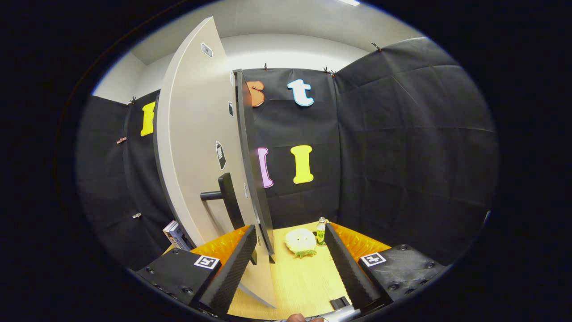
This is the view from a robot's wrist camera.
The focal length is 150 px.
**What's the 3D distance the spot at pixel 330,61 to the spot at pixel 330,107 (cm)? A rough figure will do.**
Close to 59 cm.

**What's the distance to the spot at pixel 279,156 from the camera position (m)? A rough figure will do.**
0.96 m or so.

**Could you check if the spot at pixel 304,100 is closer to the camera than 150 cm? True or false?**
True.

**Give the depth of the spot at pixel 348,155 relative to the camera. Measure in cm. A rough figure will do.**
It's 100 cm away.

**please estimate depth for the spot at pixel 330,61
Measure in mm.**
952 mm from the camera.

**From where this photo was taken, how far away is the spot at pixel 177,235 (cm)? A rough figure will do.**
It's roughly 49 cm from the lens.

